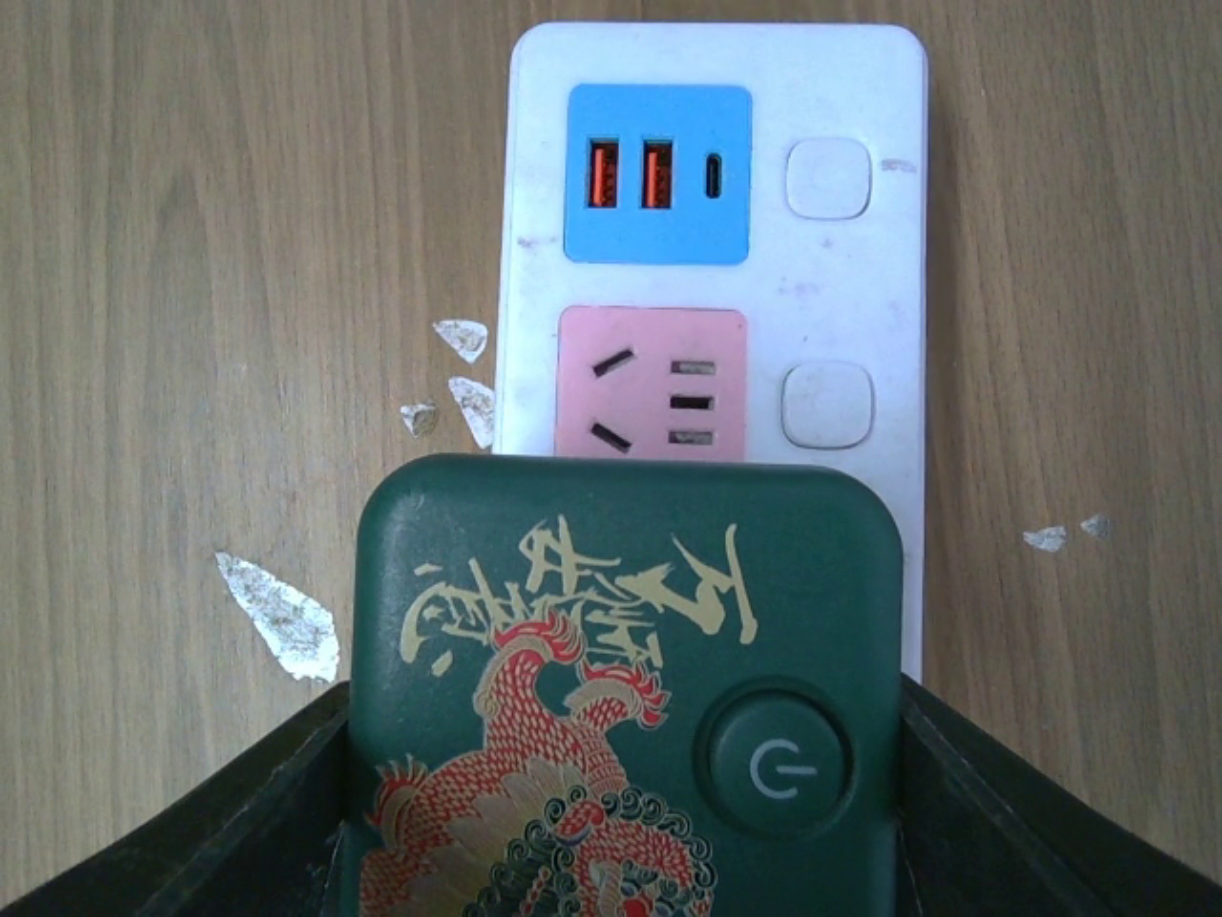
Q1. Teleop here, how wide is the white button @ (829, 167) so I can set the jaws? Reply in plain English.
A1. Close to 0.015 meters.

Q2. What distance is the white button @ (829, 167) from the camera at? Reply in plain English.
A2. Maybe 0.135 meters.

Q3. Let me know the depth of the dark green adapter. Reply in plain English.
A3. 0.073 meters from the camera.

